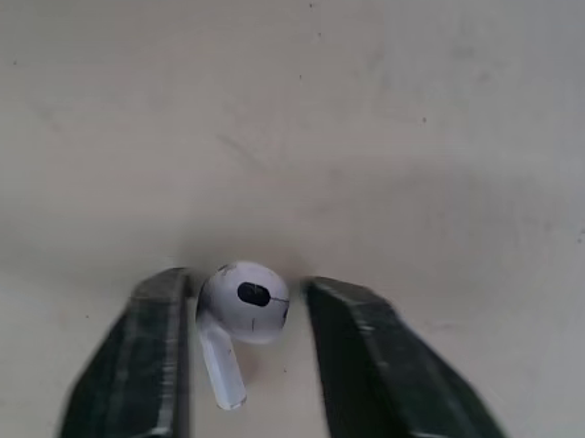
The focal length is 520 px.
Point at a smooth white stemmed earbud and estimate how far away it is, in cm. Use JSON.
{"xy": [242, 304], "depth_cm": 9.5}
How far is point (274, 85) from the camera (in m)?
0.097
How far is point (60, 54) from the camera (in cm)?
9.5
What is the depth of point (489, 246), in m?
0.105
